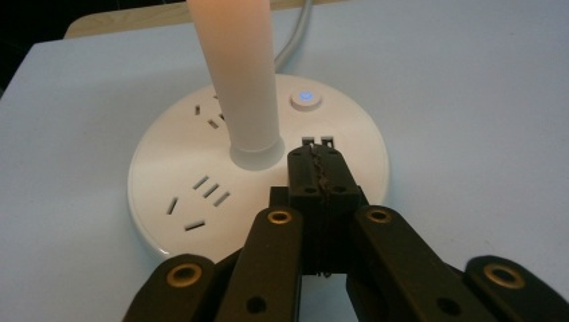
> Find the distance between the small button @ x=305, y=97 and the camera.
~148 millimeters
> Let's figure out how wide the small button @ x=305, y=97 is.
~16 millimeters
